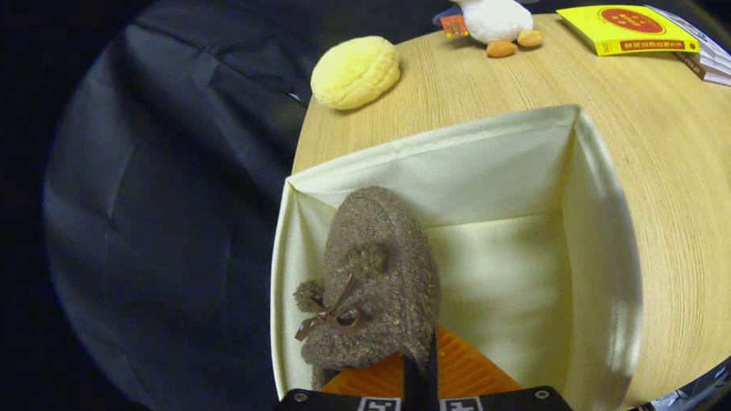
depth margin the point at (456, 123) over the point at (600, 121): 119 millimeters
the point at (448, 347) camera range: 101 millimeters
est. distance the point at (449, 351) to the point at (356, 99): 416 millimeters
